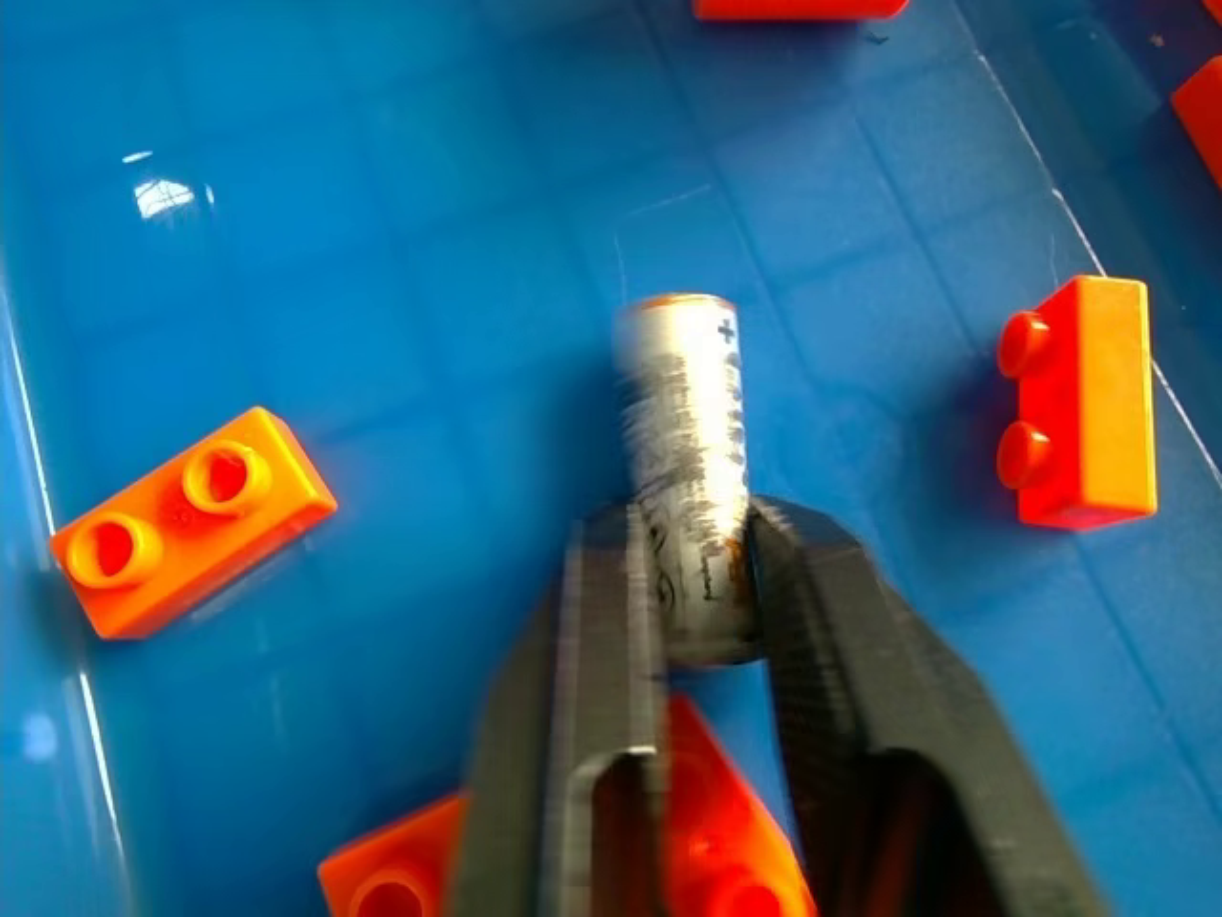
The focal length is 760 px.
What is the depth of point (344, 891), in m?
0.08
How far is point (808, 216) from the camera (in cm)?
11.6
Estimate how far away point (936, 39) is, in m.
0.12
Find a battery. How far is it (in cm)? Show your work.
Position in the image: (684, 430)
Edge pixels: (676, 295), (699, 665)
Span in pixels = √((699 − 676)² + (665 − 295)²) = 371 px
Real span ≈ 4.6 cm
Distance from the camera = focal length × real span / span in pixels = 760 × 4.6 / 371 = 9.4 cm
